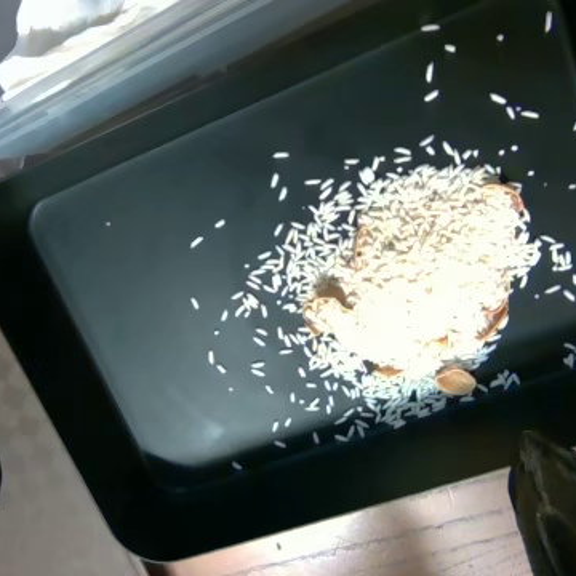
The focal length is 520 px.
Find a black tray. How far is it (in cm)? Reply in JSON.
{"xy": [87, 282], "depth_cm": 25.3}
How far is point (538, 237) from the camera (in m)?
0.227
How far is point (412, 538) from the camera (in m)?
0.275
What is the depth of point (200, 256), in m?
0.244
